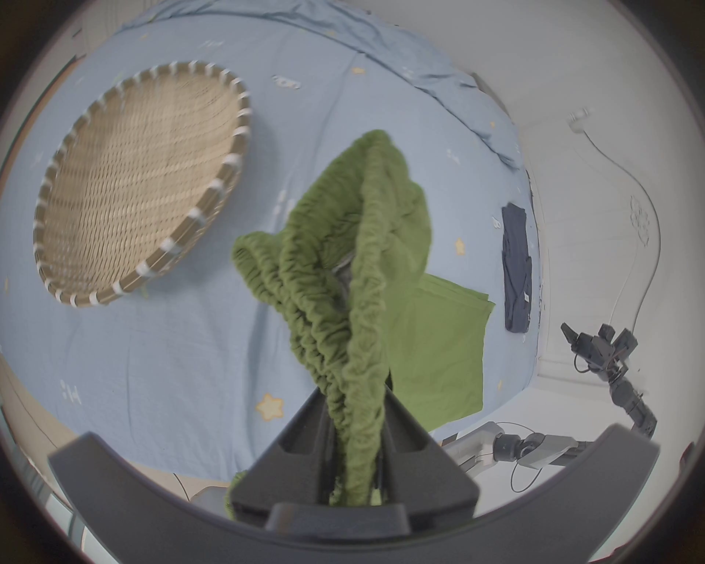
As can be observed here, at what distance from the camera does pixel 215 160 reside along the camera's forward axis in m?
0.169

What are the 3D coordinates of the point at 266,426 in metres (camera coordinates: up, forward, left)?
(-0.180, 0.189, 0.107)

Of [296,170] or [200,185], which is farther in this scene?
[296,170]

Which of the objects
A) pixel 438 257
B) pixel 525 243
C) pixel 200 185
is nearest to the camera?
pixel 200 185

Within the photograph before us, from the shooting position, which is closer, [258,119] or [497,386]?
[258,119]

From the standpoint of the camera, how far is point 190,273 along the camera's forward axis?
0.167 m

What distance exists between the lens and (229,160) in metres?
0.123

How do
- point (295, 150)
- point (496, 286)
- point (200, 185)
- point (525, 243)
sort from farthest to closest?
point (525, 243), point (496, 286), point (295, 150), point (200, 185)

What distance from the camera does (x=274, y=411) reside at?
0.196 metres

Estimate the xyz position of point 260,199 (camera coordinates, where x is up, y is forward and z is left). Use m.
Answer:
(0.099, 0.203, 0.109)

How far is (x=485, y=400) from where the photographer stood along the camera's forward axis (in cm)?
40.6

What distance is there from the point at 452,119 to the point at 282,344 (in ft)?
2.347

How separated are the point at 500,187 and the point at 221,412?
886 mm

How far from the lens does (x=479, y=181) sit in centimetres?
44.0

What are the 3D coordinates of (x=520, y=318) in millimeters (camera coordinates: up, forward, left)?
(-114, 480, -540)

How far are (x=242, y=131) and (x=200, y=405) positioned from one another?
288mm

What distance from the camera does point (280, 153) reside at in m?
0.214

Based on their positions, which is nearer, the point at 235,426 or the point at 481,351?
the point at 235,426

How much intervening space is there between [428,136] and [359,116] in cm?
18.5

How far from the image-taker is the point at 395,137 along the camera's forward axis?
0.305 m

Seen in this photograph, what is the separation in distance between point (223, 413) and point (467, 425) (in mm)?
532

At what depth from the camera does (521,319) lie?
18.98 inches

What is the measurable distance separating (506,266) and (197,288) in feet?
2.270
